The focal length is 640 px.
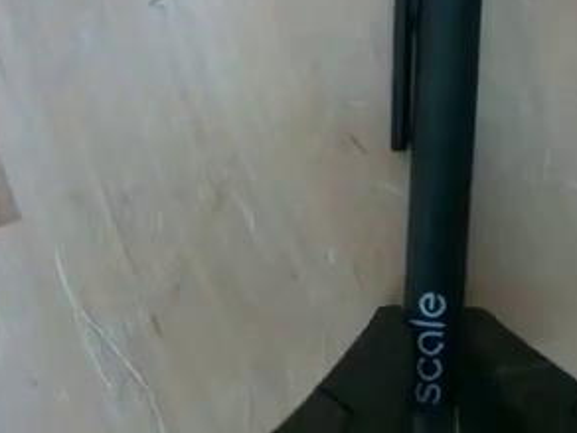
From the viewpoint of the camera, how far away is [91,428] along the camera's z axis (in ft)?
0.336

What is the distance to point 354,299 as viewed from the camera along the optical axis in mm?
97

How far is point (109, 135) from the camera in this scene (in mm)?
97

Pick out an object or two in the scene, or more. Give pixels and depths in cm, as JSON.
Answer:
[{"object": "dark pen", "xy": [439, 101], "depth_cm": 8.7}]

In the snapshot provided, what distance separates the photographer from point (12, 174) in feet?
0.324

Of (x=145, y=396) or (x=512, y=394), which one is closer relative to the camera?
(x=512, y=394)

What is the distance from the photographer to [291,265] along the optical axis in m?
0.097

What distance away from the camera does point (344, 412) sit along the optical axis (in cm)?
6.8

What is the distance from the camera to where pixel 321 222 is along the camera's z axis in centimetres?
9.6

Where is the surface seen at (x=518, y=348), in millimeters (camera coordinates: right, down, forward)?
(31, 18, 83)

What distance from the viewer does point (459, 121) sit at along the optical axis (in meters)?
0.087

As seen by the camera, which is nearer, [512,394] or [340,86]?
[512,394]

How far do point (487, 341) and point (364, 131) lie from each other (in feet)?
0.114

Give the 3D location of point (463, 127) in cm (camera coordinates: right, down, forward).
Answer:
(2.5, -1.2, 8.7)

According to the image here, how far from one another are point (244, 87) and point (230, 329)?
0.036m

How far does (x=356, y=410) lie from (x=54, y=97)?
62mm
